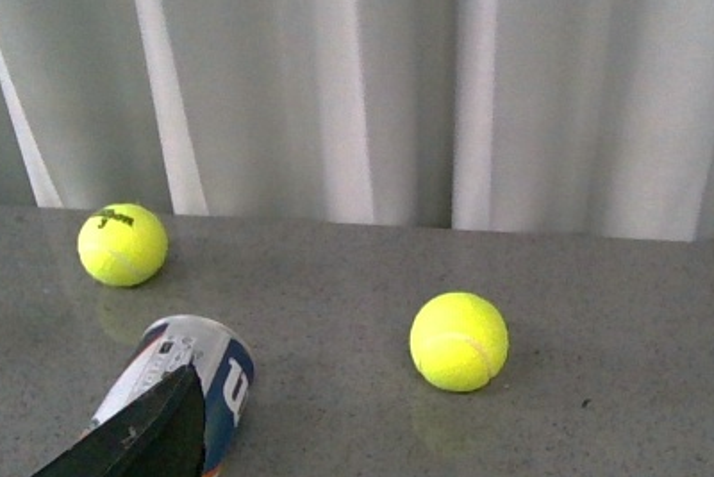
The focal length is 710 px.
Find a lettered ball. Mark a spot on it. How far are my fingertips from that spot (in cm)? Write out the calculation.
Where the fingertips would meet: pixel (486, 390), depth ~ 10.0 cm
Lettered ball: pixel (122, 240), depth ~ 56.9 cm
Forward = object depth - fingertip depth = 56.9 - 10.0 = 46.9 cm
Right of the fingertips ~ -25.6 cm
Down from the fingertips ~ -1.4 cm
Straight-line distance = sqrt(forward**2 + right**2 + down**2) = sqrt(46.9**2 + (-25.6)**2 + (-1.4)**2) = 53.5 cm
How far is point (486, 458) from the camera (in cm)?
44.8
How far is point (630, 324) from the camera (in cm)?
57.0
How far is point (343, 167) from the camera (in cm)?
68.1
